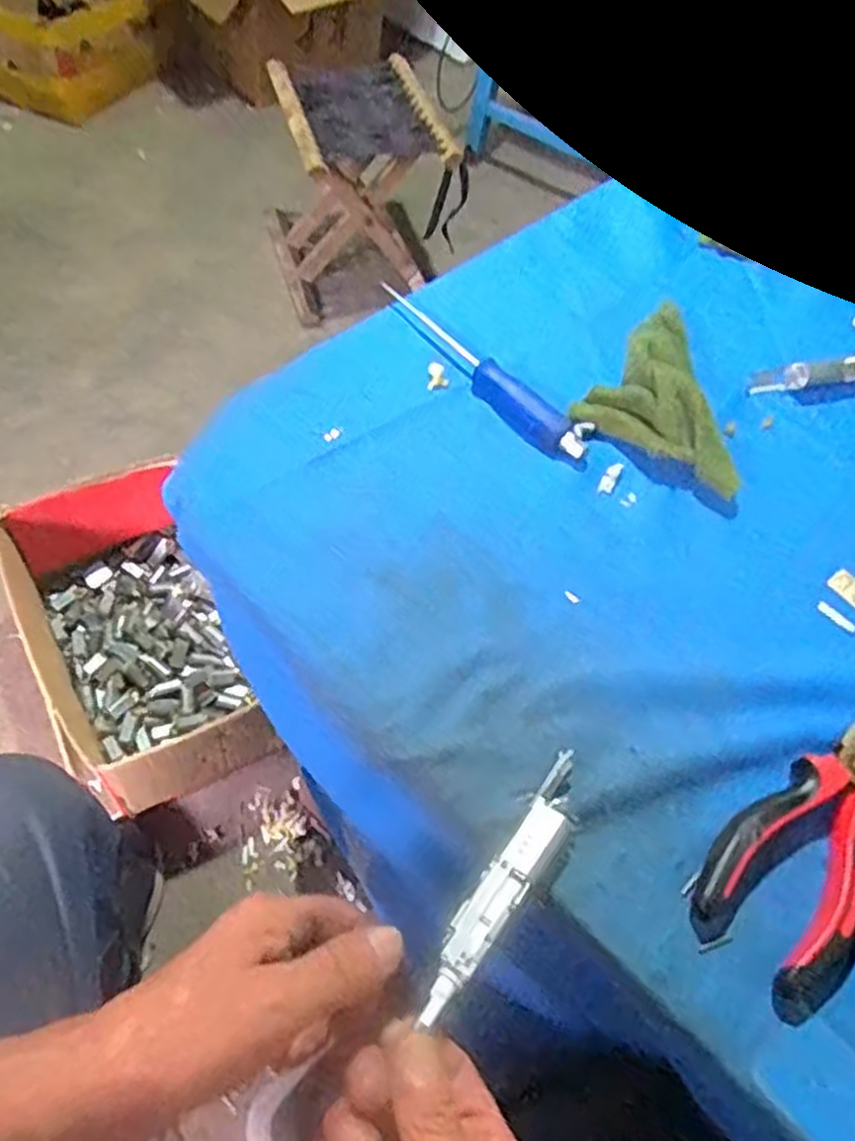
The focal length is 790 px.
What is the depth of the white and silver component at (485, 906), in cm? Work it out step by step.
Opposite edges: (569, 788), (416, 1025)
Real span ~ 12.4 cm
Span in the image = sqrt((569 - 416)**2 + (1025 - 788)**2) = 282 px
Depth = focal length * real span / span in the image = 790 * 12.4 / 282 = 34.7 cm
